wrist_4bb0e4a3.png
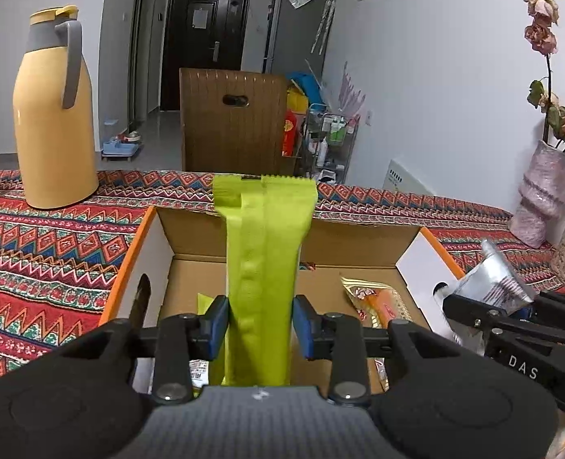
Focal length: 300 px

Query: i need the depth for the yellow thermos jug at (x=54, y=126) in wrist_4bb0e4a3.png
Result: 32.0 cm, roughly.
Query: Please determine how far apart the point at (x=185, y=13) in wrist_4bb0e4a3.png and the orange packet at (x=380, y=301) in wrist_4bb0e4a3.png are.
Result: My estimate is 476.2 cm.
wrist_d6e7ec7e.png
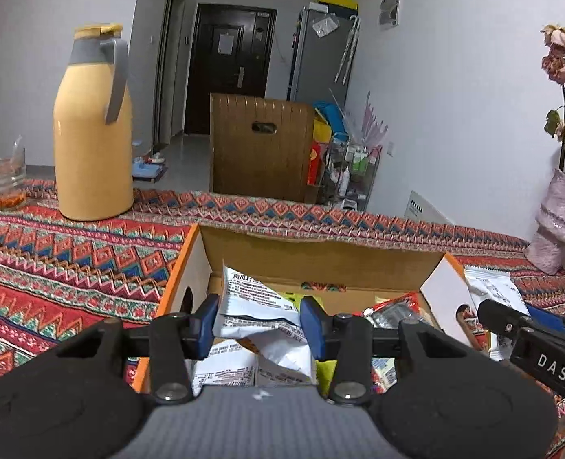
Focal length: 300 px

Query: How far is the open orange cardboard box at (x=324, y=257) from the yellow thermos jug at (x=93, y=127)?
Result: ~36.7 cm
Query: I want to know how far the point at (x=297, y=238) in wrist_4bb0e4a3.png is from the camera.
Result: Around 14.8 cm.
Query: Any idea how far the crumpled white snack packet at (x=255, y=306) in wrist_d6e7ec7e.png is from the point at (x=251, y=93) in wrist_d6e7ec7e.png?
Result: Just about 470.3 cm.
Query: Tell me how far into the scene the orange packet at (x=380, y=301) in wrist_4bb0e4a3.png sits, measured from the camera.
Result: Depth: 29.4 cm.
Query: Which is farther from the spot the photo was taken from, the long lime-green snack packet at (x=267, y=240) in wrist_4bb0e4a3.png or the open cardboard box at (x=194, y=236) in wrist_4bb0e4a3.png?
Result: The open cardboard box is deeper.
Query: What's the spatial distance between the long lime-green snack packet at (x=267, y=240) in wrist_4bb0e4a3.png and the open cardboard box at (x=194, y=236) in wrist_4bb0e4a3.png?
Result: It comes to 20.2 cm.
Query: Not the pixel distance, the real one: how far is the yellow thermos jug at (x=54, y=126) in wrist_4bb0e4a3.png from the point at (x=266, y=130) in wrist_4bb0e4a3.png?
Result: About 82.0 cm.
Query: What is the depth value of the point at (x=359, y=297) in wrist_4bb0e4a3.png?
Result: 29.7 cm, roughly.
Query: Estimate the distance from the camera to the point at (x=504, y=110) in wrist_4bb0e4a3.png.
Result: Estimated at 75.5 cm.
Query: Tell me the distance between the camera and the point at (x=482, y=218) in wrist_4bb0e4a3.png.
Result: 62.1 cm.
